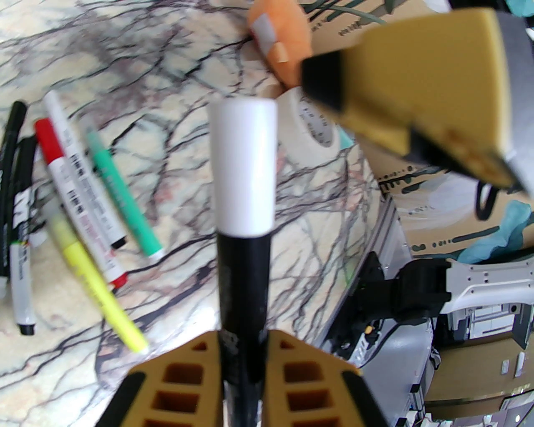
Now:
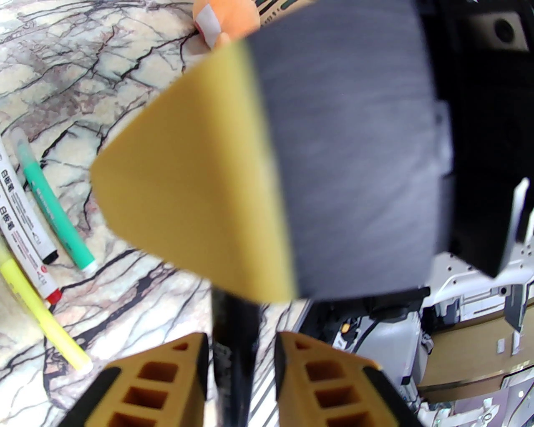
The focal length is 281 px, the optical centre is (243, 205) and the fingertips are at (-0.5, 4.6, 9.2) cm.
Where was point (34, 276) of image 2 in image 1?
[101, 260]
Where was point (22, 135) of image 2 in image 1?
[91, 122]
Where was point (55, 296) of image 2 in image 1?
[120, 280]
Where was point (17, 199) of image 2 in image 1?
[88, 184]
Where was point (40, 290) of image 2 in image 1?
[106, 273]
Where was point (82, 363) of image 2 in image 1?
[139, 346]
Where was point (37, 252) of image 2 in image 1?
[106, 236]
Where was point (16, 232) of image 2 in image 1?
[85, 216]
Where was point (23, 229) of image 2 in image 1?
[93, 213]
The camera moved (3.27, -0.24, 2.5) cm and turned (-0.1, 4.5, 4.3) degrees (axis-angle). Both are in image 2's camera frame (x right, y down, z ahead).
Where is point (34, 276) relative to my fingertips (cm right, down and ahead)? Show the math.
Same point in image 1: (101, 260)
Lens distortion: too large to triangulate
Depth by eye ≈ 14.3 cm
Right of the camera ≈ -14.3 cm
Down from the camera ≈ 4.9 cm
Offset = (right, down, depth) - fingertips = (-14.3, 4.9, 14.3) - (-0.5, 4.6, 9.2) = (-13.8, 0.3, 5.1) cm
Is that point where the fingertips would close? no
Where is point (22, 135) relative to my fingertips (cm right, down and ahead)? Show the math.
Same point in image 1: (91, 122)
Lens distortion: too large to triangulate
Depth by eye ≈ 16.4 cm
Right of the camera ≈ -18.0 cm
Down from the camera ≈ -5.7 cm
Offset = (right, down, depth) - fingertips = (-18.0, -5.7, 16.4) - (-0.5, 4.6, 9.2) = (-17.5, -10.3, 7.2) cm
Is that point where the fingertips would close? no
